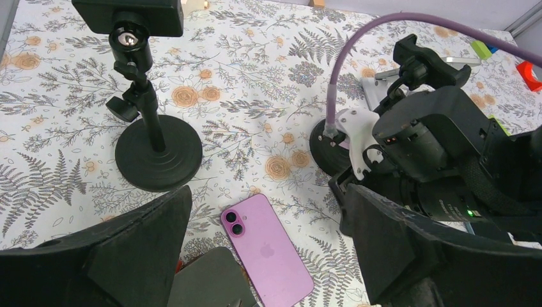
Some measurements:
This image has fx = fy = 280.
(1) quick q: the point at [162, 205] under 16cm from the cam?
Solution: Yep.
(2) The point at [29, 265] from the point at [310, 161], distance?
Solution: 40.0cm.
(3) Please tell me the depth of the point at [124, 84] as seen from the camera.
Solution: 41.3cm.
